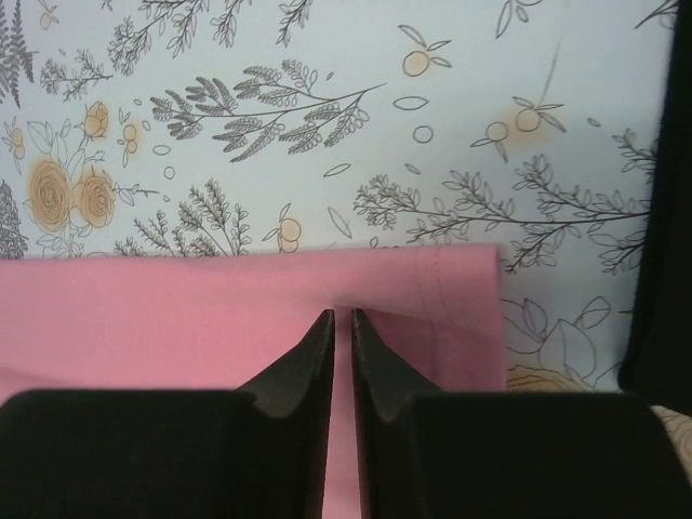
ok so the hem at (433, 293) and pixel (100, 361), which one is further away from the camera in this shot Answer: Probably pixel (100, 361).
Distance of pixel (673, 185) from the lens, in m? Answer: Around 0.100 m.
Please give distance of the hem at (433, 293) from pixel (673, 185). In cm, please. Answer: Best guess: 7.0 cm.
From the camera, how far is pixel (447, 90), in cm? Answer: The depth is 13.2 cm.
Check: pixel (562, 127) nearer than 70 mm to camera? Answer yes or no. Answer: No
